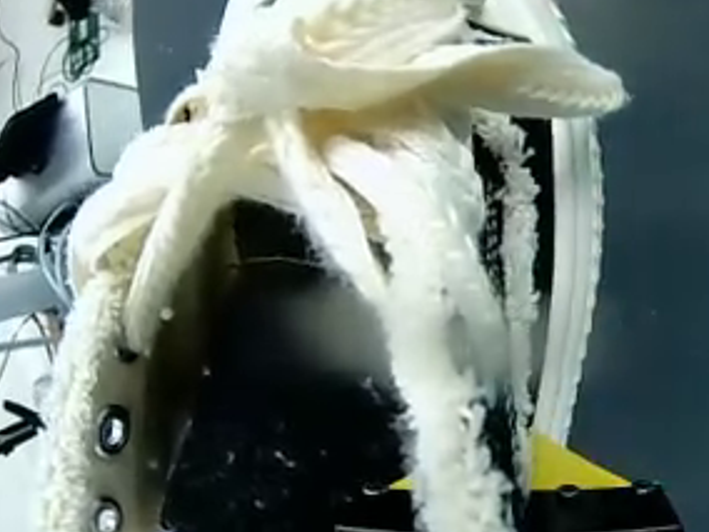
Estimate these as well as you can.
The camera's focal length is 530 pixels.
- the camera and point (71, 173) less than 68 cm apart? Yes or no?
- no
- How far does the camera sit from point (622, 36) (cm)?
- 27.4 cm
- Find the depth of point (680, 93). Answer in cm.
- 26.6 cm
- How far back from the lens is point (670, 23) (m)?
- 0.262 m
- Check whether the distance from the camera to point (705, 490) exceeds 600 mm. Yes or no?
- no
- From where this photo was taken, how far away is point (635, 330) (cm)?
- 29.2 cm
